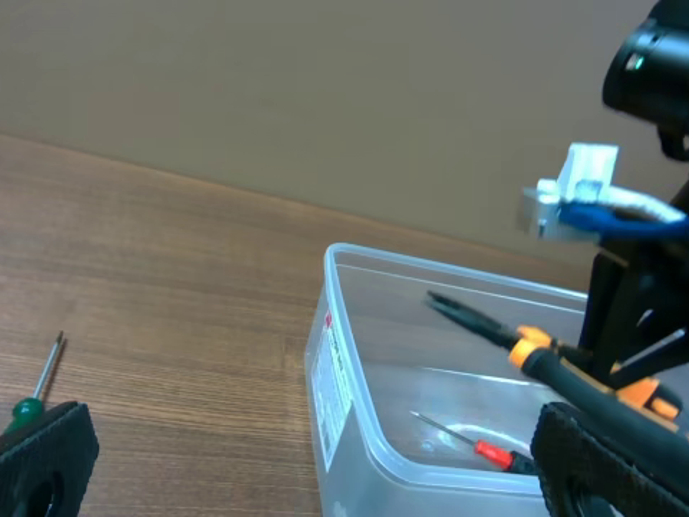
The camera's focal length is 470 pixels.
What's the camera depth reading for the spot at [491, 78]? In cm, please.

58.0 cm

What's the camera depth reading for the spot at [5, 296]? In cm, please.

31.5 cm

What's the camera depth reading for the spot at [642, 152]? In cm, please.

66.9 cm

What's the camera depth reading for the spot at [554, 371]? In cm, please.

26.3 cm

What's the camera depth reading for the spot at [576, 468]? In cm, please.

8.3 cm

What's the camera depth reading for the spot at [115, 375]? In cm, please.

29.2 cm

Range to the spot at [441, 98]? In cm, please.

58.3 cm

Straight-line distance, the spot at [642, 152] to the spot at [5, 296]? In cm, please.

76.5 cm

